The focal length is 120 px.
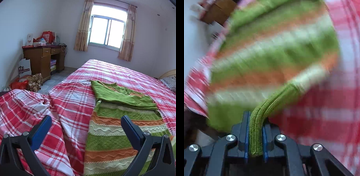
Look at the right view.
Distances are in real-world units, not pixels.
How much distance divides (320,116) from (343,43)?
10.7 cm

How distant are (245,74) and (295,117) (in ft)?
0.530

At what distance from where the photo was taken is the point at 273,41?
0.809ft

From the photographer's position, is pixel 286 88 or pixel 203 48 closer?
pixel 286 88

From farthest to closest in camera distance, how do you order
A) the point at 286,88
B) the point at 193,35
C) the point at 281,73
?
the point at 193,35, the point at 281,73, the point at 286,88

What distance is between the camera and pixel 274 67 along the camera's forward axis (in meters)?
0.220

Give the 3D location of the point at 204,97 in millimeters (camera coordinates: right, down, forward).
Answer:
(-251, 40, 398)

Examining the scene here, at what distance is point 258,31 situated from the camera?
0.304 meters

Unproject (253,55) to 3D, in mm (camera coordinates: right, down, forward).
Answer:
(-44, -77, 277)

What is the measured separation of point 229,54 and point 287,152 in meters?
0.374

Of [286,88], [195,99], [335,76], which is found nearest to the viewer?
[286,88]

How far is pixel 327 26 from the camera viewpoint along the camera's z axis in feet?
0.544

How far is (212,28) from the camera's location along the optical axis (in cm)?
168.9

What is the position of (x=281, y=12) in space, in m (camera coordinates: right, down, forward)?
(0.032, -0.196, 0.272)

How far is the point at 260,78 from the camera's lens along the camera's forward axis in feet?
0.785

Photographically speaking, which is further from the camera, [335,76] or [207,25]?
[207,25]

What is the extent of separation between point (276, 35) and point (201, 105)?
1.180 ft

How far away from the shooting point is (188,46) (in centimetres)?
153.7

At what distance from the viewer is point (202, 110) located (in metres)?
0.395

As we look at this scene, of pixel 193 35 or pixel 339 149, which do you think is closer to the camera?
pixel 339 149

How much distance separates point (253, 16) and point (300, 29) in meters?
0.226

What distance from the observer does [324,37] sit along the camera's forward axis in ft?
0.544

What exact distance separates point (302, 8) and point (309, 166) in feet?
0.929
